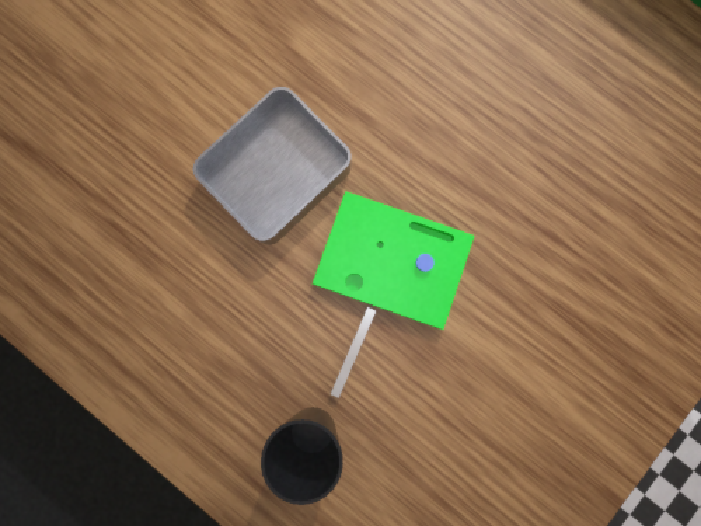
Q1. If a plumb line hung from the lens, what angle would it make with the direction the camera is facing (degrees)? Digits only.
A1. 6

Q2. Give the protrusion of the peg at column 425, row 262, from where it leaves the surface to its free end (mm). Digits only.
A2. 7

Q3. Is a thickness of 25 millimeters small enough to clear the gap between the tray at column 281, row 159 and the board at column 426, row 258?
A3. Nope

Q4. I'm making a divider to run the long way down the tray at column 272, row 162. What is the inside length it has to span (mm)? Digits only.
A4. 129

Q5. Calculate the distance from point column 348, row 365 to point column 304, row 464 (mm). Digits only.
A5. 105

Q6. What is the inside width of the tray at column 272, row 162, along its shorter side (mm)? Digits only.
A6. 109

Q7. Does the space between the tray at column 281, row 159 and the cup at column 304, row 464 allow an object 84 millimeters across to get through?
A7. Yep

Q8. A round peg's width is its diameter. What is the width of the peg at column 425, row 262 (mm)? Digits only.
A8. 18

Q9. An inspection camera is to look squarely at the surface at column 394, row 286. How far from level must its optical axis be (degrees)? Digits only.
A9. 90

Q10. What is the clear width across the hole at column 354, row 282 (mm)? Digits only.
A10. 19

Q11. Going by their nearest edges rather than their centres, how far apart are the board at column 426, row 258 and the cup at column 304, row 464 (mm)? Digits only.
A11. 119

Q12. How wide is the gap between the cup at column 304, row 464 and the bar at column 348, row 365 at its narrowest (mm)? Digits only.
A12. 19

